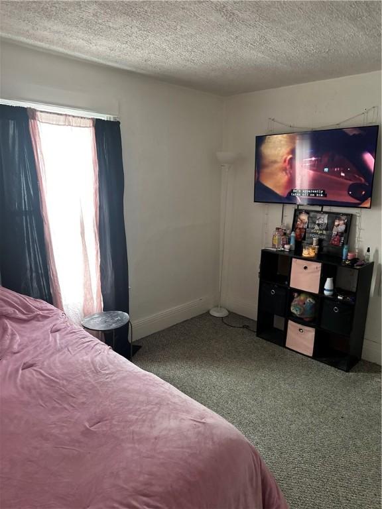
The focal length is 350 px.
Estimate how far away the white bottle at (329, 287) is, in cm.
298.6
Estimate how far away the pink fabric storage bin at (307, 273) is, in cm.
311.7
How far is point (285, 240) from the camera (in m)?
3.39
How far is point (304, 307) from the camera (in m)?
3.20
